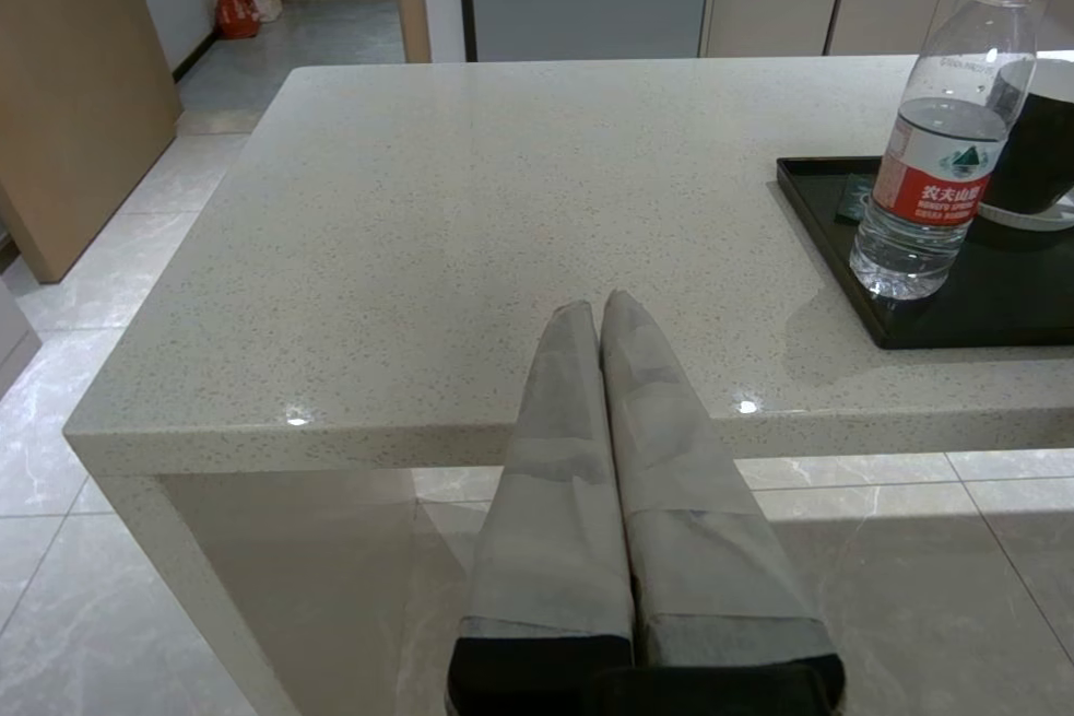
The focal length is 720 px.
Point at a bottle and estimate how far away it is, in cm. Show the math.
Pixel: (955, 117)
Edge pixels: (900, 106), (1005, 144)
Apparent size = √((1005 − 900)² + (144 − 106)²) = 112 px
Actual size ≈ 6.4 cm
Distance from the camera = focal length × actual size / apparent size = 720 × 6.4 / 112 = 41.1 cm
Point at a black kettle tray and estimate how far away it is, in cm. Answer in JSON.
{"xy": [1024, 297], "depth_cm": 51.0}
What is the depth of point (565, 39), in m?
2.036
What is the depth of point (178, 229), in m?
2.401
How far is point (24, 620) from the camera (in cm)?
133.7
